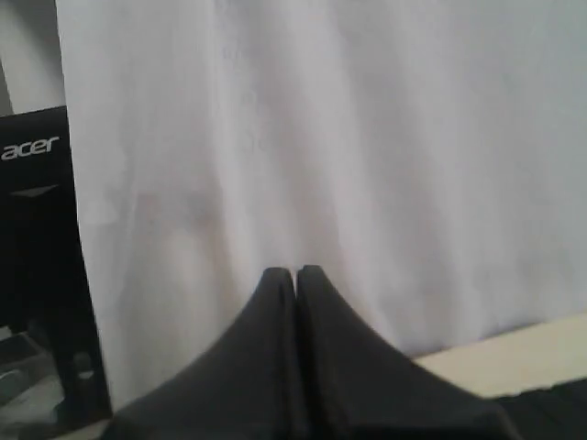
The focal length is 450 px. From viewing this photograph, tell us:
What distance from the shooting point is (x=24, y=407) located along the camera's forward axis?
87.3 centimetres

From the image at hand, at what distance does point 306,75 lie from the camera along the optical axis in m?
0.702

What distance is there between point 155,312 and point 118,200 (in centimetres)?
17.2

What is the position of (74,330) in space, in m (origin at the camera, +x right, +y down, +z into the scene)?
(-0.394, 0.238, 0.829)

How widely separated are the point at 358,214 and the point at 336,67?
0.237m

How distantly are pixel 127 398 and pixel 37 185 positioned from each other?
41.4cm

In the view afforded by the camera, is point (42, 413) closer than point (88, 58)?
No

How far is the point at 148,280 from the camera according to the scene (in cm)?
66.3

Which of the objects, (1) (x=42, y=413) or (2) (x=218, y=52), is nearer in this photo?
(2) (x=218, y=52)

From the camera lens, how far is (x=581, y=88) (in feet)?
2.623

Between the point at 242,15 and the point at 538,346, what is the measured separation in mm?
697

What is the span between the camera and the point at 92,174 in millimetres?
648

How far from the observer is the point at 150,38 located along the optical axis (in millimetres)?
651

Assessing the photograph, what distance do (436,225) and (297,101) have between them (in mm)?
309

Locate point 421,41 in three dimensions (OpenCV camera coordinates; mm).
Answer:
(211, -258, 741)

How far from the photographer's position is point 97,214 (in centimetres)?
65.3

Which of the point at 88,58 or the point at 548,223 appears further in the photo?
the point at 548,223

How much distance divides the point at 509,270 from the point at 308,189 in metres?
0.384

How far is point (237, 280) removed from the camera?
0.688 metres

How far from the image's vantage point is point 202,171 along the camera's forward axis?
67.9 centimetres

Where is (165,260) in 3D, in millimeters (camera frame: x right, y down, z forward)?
(-186, 90, 668)
